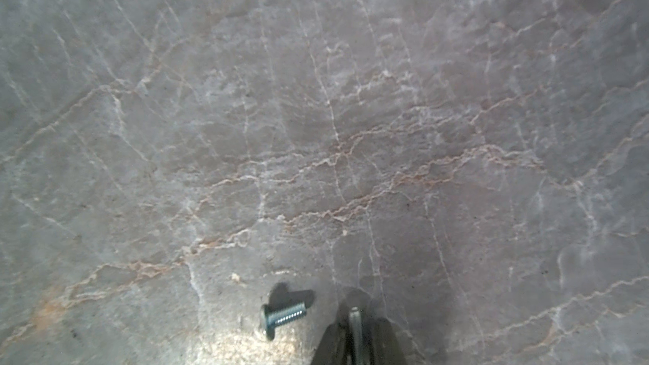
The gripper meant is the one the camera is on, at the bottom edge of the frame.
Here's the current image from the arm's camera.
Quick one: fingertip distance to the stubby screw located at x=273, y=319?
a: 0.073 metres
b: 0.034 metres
b
